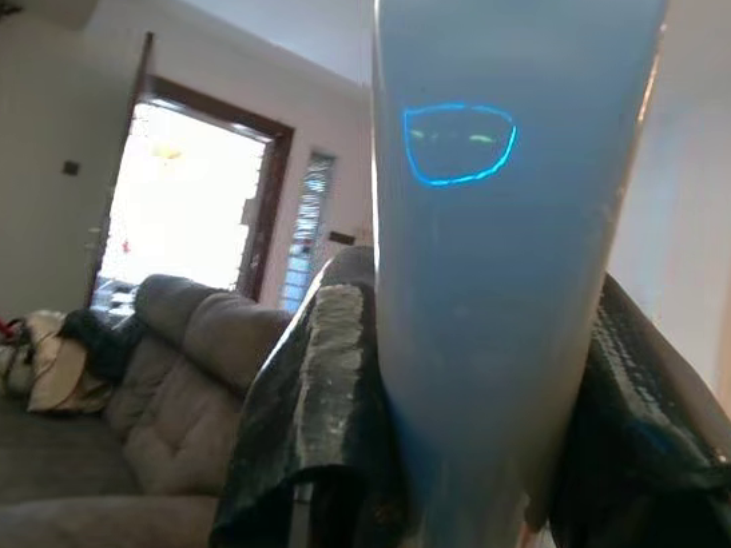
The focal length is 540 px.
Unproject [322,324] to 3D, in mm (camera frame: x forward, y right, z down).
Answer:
(63, -5, 6)

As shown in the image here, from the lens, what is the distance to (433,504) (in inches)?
2.51

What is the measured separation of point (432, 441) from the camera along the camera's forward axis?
0.196 feet

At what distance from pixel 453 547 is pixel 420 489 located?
1.0cm

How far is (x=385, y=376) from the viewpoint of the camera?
0.196ft

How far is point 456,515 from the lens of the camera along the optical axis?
0.064 metres

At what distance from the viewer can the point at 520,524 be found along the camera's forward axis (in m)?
0.067

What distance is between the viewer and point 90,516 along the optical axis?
94.0 cm

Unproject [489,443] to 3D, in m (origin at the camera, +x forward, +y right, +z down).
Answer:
(0.059, 0.014, 0.018)

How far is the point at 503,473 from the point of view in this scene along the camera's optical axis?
0.203 feet

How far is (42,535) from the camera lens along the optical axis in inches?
34.52

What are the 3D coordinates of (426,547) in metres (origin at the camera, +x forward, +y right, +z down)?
(0.067, 0.008, 0.034)

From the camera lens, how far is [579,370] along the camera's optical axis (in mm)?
58
